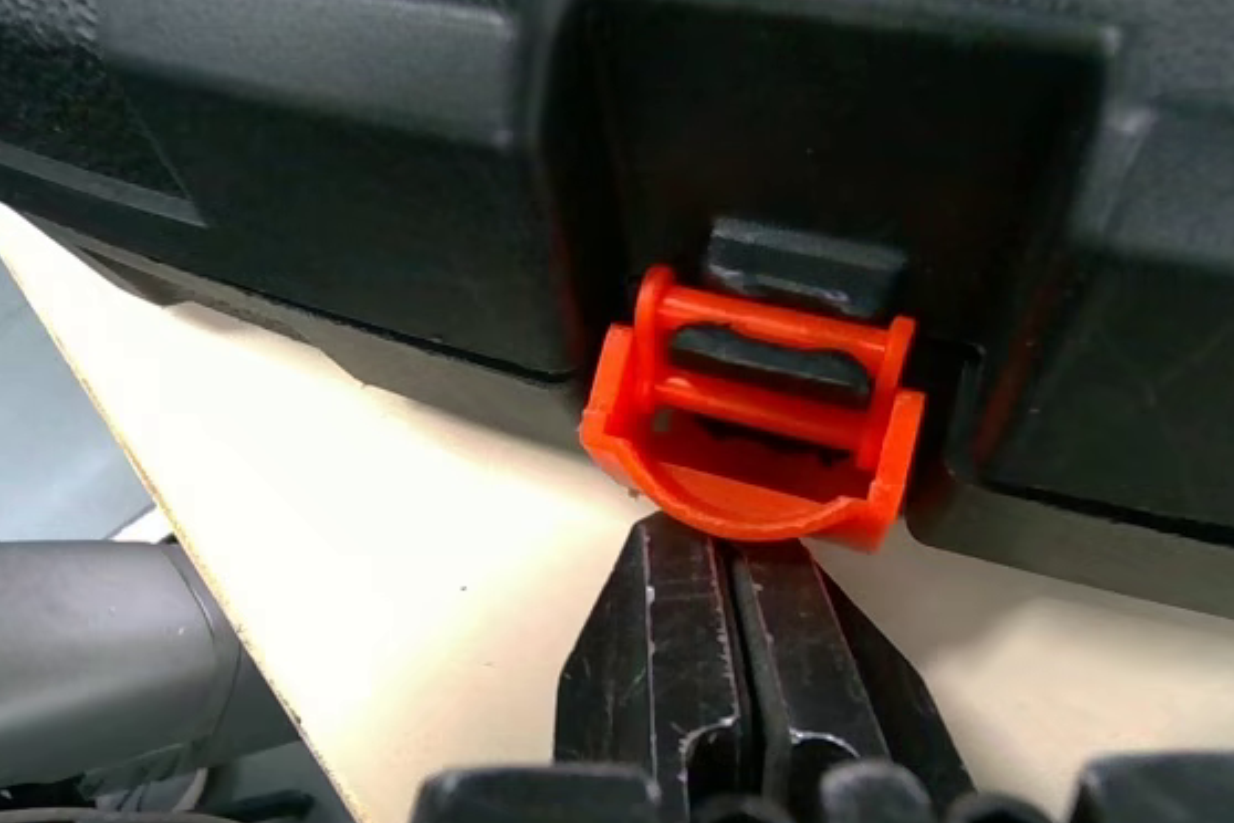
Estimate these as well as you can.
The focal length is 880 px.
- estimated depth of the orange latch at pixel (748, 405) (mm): 76
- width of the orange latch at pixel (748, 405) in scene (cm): 2.7
